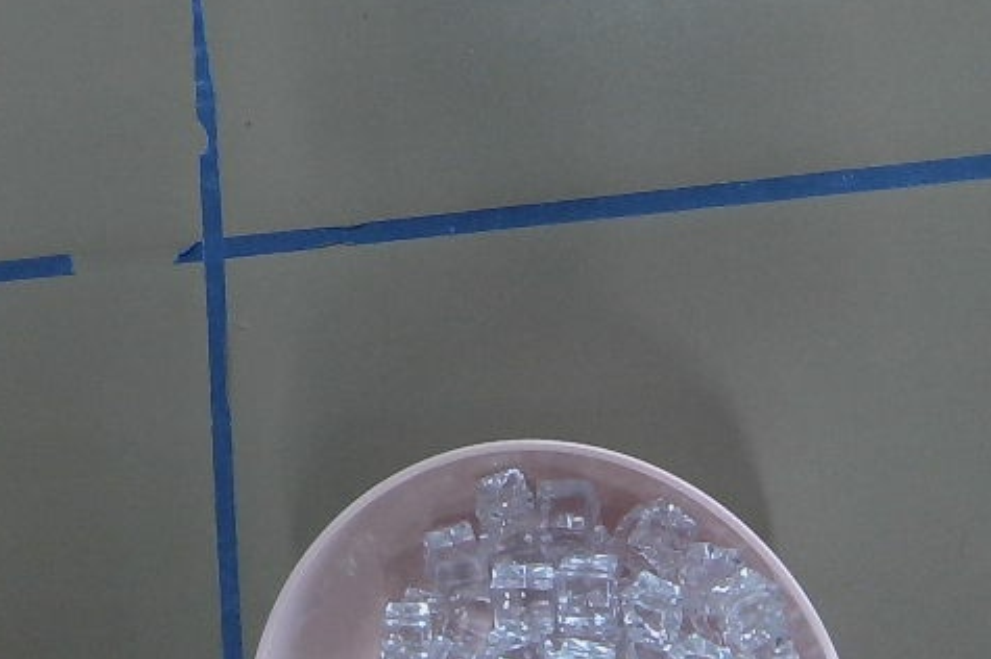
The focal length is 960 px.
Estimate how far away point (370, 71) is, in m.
0.45
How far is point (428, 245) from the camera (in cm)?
43.8
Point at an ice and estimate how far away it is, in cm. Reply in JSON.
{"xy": [587, 576], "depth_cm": 37.6}
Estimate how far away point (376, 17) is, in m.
0.45
